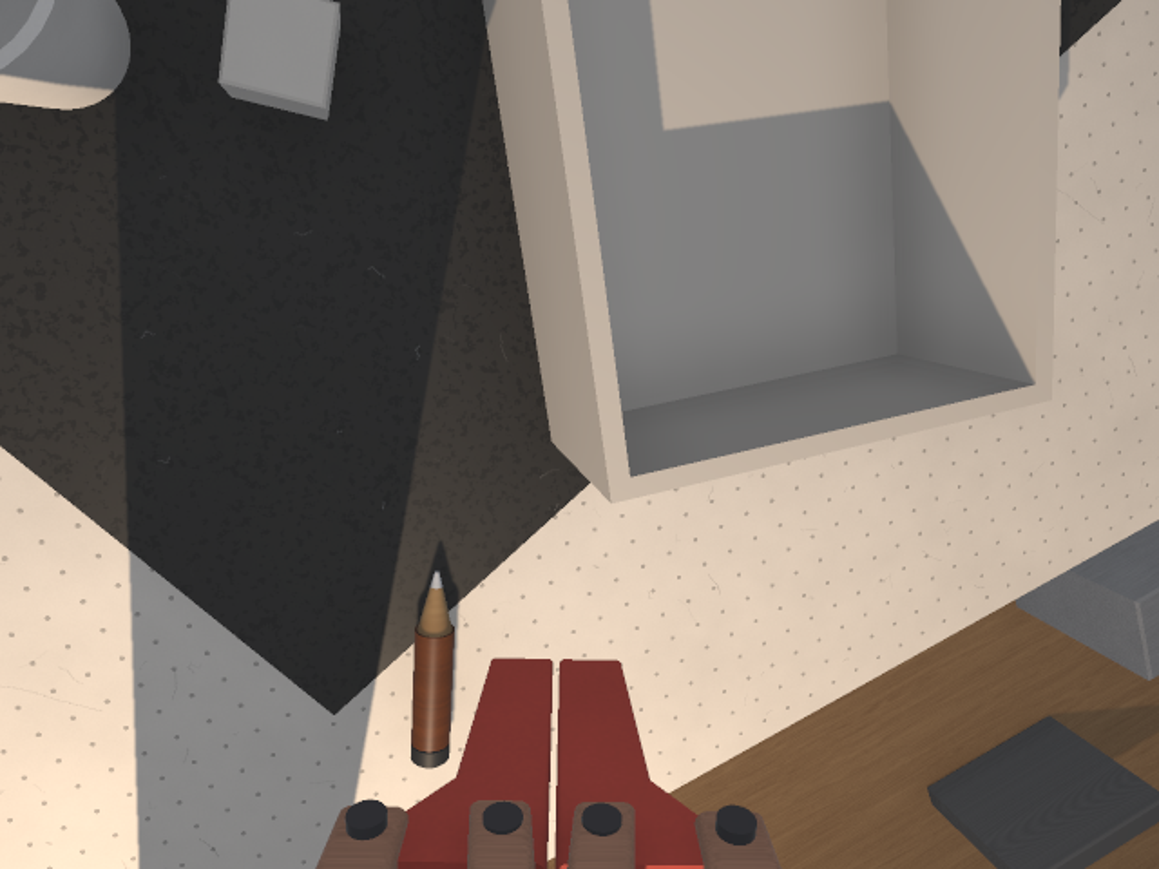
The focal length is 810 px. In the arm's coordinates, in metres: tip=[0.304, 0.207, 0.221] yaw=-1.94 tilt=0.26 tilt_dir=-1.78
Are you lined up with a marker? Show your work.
Marker: pixel (433, 681)
Spot straight below the gripper: (431, 422)
Error right in the picture ≈ -0.003 m
Error up in the picture ≈ -0.106 m
Picture right, in the arm's axes = (cos(yaw), sin(yaw)) = (cos(-1.94), sin(-1.94)) = (-0.361, -0.933)
Picture up, in the arm's axes = (-sin(yaw), cos(yaw)) = (0.933, -0.361)
Move = error right × picture right + error up × picture up = -0.003 × (-0.361, -0.933) + (-0.106) × (0.933, -0.361) = (-0.098, 0.041) m
Goal = tip + move = (0.304, 0.207) + (-0.098, 0.041) = (0.206, 0.248) m
Distance to move = √((-0.098)² + 0.041²) = 0.106 m
Lined up (within 0.02 m)? 0.106 ≥ 0.02, so no
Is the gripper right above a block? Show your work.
Block: pixel (281, 53)
Spot straight below the gripper: (431, 422)
Error right in the picture ≈ -0.048 m
Error up in the picture ≈ 0.128 m
Picture right, in the arm's axes = (cos(yaw), sin(yaw)) = (cos(-1.94), sin(-1.94)) = (-0.361, -0.933)
Picture up, in the arm's axes = (-sin(yaw), cos(yaw)) = (0.933, -0.361)
Move = error right × picture right + error up × picture up = -0.048 × (-0.361, -0.933) + 0.128 × (0.933, -0.361) = (0.137, -0.001) m
Goal = tip + move = (0.304, 0.207) + (0.137, -0.001) = (0.441, 0.206) m
Distance to move = √(0.137² + (-0.001)²) = 0.137 m
Lined up (within 0.02 m)? 0.137 ≥ 0.02, so no
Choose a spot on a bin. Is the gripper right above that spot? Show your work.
Bin: pixel (777, 221)
Spot straight below the gripper: (431, 422)
Error right in the picture ≈ 0.146 m
Error up in the picture ≈ 0.083 m
Picture right, in the arm's axes = (cos(yaw), sin(yaw)) = (cos(-1.94), sin(-1.94)) = (-0.361, -0.933)
Picture up, in the arm's axes = (-sin(yaw), cos(yaw)) = (0.933, -0.361)
Move = error right × picture right + error up × picture up = 0.146 × (-0.361, -0.933) + 0.083 × (0.933, -0.361) = (0.025, -0.166) m
Goal = tip + move = (0.304, 0.207) + (0.025, -0.166) = (0.329, 0.041) m
Distance to move = √(0.025² + (-0.166)²) = 0.168 m
Lined up (within 0.02 m)? 0.168 ≥ 0.02, so no
